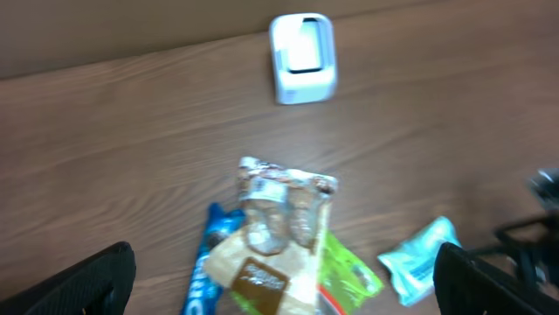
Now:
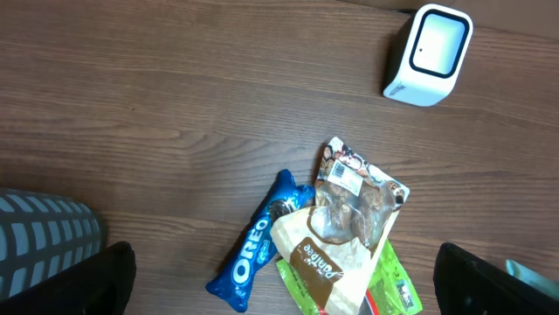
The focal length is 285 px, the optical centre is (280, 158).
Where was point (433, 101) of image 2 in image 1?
[325, 93]
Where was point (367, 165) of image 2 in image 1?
[286, 171]
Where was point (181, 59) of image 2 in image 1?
[92, 141]
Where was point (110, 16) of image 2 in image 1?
[17, 126]
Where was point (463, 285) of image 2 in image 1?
on the gripper
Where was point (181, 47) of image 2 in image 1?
[89, 130]
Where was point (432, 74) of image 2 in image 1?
[310, 71]
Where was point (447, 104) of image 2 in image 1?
[344, 90]
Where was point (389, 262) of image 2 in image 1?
[339, 251]
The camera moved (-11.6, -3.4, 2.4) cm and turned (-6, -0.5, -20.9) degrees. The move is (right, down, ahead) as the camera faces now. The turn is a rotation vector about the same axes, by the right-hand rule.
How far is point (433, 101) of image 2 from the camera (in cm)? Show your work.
Same point in image 1: (325, 93)
Lens distortion: small
Corrected for the turn = (325, 93) rotated by (6, 0.5, 20.9) degrees = (355, 83)
Disparity in x = 355 - 433 = -78 px
Pixels from centre = 355 - 280 = 75 px
Depth = (focal length * move right - pixels from centre * move ahead) / disparity = (285 * (-11.6) - 75 * 2.4) / (-78) = (-3306 - 180) / (-78) = -3486 / (-78) = 44.7 cm
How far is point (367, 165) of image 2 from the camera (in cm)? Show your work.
Same point in image 1: (286, 171)
Lens distortion: small
Corrected for the turn = (286, 171) rotated by (6, 0.5, 20.9) degrees = (289, 144)
Disparity in x = 289 - 367 = -78 px
Pixels from centre = 289 - 280 = 9 px
Depth = (focal length * move right - pixels from centre * move ahead) / disparity = (285 * (-11.6) - 9 * 2.4) / (-78) = (-3306 - 21.6) / (-78) = -3327.6 / (-78) = 42.7 cm
